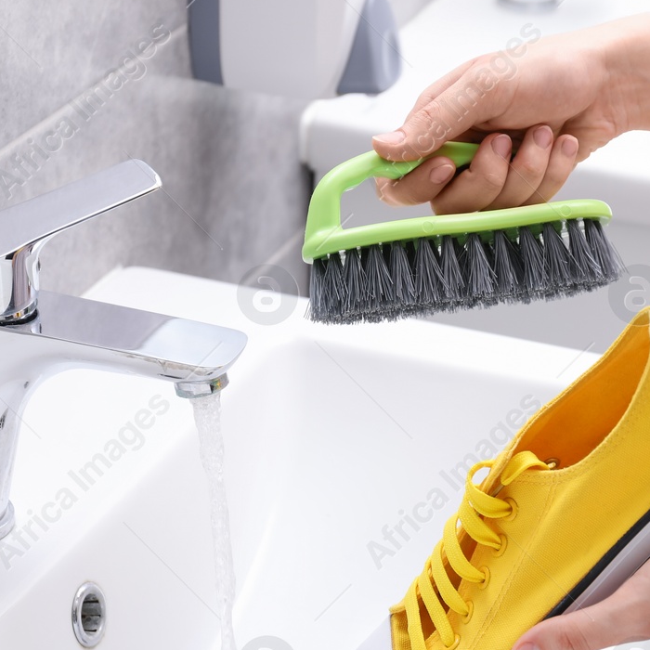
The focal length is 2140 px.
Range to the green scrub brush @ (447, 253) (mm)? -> 988 mm
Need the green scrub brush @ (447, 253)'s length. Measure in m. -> 0.145 m
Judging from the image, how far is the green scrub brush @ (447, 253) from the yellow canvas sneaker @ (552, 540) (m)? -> 0.153 m
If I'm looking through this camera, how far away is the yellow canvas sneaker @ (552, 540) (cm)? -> 92.4 cm
